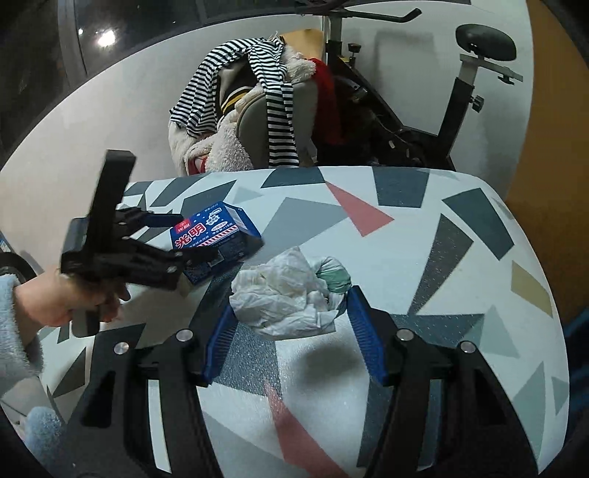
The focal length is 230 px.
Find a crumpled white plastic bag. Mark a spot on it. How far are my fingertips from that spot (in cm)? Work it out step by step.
Where the fingertips would meet: pixel (297, 298), depth ≈ 12.9 cm
Crumpled white plastic bag: pixel (287, 294), depth ≈ 10.2 cm
Ahead = object depth − fingertip depth = 10.2 − 12.9 = -2.7 cm
Right of the fingertips ≈ -0.5 cm
Down from the fingertips ≈ -1.0 cm
Total distance = √(ahead² + right² + down²) = √((-2.7)² + (-0.5)² + (-1.0)²) = 2.9 cm
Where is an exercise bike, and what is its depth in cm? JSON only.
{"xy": [453, 113], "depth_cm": 49.2}
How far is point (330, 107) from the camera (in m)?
0.679
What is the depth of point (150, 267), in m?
0.159
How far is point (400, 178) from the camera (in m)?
0.330
